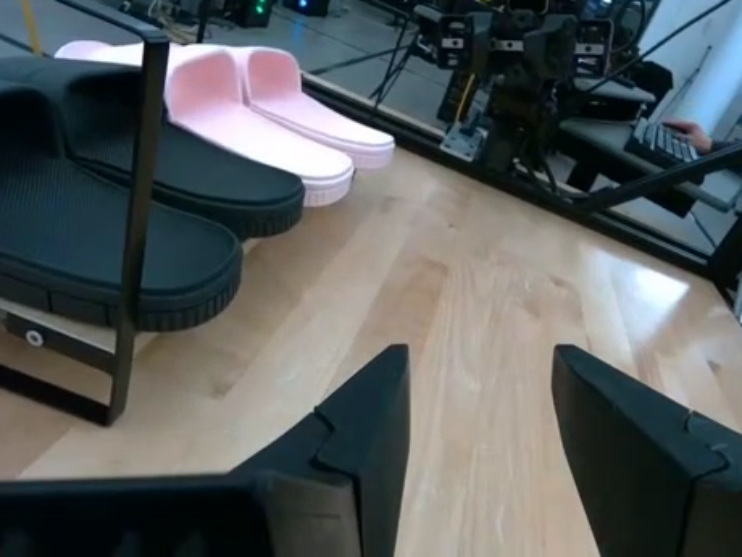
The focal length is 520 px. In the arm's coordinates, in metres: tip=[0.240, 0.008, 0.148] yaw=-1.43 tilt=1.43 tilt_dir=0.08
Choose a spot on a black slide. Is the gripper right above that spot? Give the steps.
Black slide: at (20, 218)
Going straight down, the gripper lands: below the image
Gap right in the image: about -0.176 m
Gap up in the image: about 0.130 m
Image right, in the arm's axes = (cos(yaw), sin(yaw)) = (cos(-1.43), sin(-1.43)) = (0.140, -0.990)
Image up, in the arm's axes = (-sin(yaw), cos(yaw)) = (0.990, 0.140)
Move = gap right * image right + gap up * image up = -0.176 * (0.140, -0.990) + 0.130 * (0.990, 0.140) = (0.104, 0.192) m
New position = tip + move = (0.240, 0.008) + (0.104, 0.192) = (0.344, 0.200) m
Length of the move = sqrt(0.104^2 + 0.192^2) = 0.218 m
Lined up (within 0.02 m)? 0.218 >= 0.02, so no
